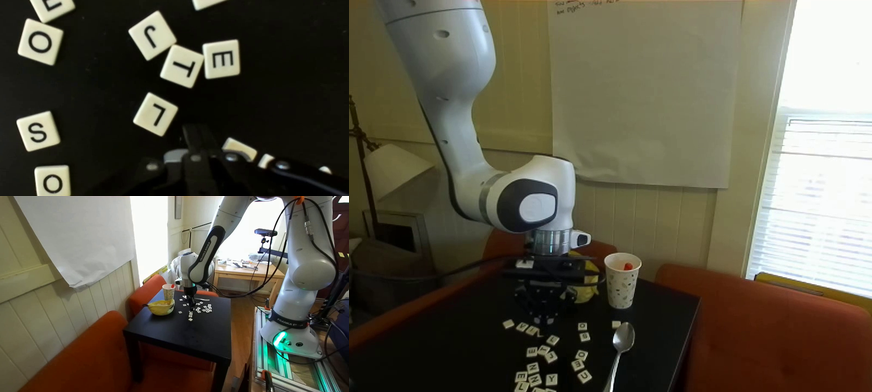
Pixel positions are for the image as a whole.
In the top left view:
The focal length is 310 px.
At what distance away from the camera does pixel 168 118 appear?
174 millimetres

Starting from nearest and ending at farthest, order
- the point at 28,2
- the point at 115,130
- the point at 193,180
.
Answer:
the point at 193,180
the point at 28,2
the point at 115,130

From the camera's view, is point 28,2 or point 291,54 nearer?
point 28,2

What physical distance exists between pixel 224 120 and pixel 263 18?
0.191 feet

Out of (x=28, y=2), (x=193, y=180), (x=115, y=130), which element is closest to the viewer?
(x=193, y=180)

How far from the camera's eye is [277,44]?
176 mm

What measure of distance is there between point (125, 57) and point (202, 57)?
0.041m

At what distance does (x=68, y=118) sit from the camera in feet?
0.543

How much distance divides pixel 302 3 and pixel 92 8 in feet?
0.359

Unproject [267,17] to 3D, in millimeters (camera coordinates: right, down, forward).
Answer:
(49, -42, 172)

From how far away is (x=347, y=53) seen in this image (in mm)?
184

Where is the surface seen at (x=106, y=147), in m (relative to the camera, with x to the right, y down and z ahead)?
(-0.038, 0.028, 0.172)

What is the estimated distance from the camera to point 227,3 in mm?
167

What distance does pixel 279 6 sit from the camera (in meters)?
0.172

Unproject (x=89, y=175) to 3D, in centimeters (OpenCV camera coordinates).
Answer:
(-4.9, 4.5, 17.4)

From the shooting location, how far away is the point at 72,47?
0.159 metres

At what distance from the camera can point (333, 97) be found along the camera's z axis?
188 mm

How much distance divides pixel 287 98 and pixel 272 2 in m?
0.054

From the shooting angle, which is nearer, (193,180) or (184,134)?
(193,180)

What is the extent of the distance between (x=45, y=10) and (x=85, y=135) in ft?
0.225

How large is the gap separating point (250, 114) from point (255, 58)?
32 millimetres

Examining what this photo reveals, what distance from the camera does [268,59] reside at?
177 mm

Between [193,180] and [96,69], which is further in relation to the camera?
[96,69]
